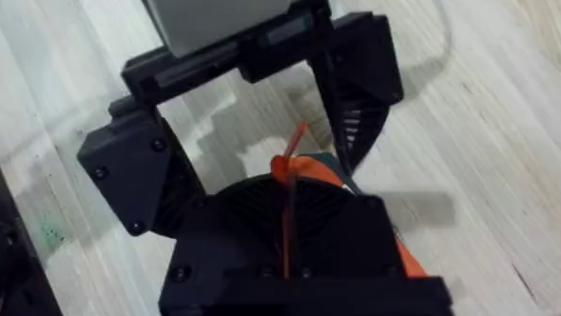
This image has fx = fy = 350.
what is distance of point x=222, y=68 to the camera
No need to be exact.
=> 6 in
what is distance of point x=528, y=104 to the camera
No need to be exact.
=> 12 in
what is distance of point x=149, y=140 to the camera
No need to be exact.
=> 7 in
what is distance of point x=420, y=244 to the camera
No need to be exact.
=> 12 in
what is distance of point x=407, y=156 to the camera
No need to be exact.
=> 13 in
